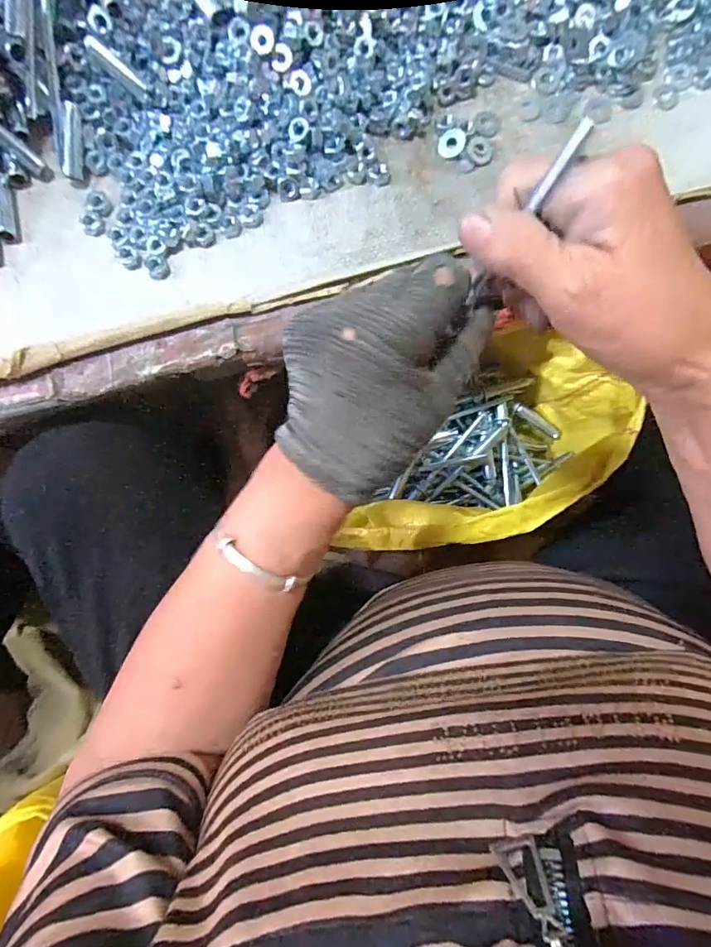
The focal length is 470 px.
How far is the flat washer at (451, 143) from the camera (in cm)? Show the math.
Edges: (451, 128), (451, 159)
Actual size ≈ 2.2 cm
Size in pixels = 159 − 128 = 31 px
Depth = focal length × actual size / size in pixels = 470 × 2.2 / 31 = 33.4 cm
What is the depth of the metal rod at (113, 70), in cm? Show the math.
Edges: (84, 40), (147, 94)
Actual size ≈ 5.2 cm
Size in pixels = √((147 − 84)² + (94 − 40)²) = 83 px
Depth = focal length × actual size / size in pixels = 470 × 5.2 / 83 = 29.4 cm
